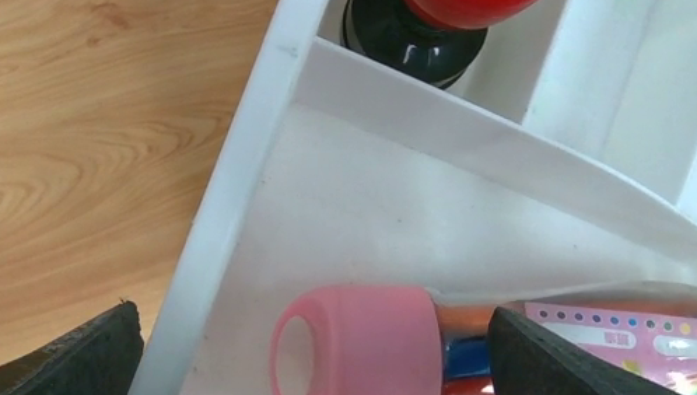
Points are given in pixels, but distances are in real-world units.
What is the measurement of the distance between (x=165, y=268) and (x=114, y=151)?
7.9 cm

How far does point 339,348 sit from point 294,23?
7.8cm

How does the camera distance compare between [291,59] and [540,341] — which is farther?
[291,59]

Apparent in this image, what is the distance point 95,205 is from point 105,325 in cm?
26.7

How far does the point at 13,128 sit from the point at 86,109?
0.146ft

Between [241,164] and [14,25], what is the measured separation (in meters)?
0.30

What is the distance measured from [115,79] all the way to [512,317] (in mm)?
315

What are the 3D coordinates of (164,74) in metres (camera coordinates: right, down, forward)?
(-0.115, -0.076, 0.379)

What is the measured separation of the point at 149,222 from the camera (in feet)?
1.22

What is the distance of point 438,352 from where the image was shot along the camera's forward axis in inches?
5.95

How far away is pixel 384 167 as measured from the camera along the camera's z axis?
0.602 ft

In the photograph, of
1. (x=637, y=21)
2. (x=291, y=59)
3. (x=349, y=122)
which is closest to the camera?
(x=291, y=59)

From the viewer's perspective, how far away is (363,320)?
0.493 ft

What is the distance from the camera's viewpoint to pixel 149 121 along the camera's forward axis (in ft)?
1.23

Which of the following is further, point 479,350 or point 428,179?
point 428,179

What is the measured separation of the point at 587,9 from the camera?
0.21m

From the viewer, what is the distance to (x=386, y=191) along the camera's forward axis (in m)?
0.18

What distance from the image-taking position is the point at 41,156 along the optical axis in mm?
363

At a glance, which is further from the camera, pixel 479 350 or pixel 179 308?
pixel 479 350

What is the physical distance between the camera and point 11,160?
359 mm

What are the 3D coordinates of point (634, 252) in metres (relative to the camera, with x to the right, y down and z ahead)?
(0.092, 0.018, 0.197)

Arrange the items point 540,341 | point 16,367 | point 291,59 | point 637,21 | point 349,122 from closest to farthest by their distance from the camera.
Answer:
point 16,367
point 540,341
point 291,59
point 349,122
point 637,21

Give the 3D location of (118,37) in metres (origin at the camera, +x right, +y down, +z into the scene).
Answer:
(-0.143, -0.099, 0.376)
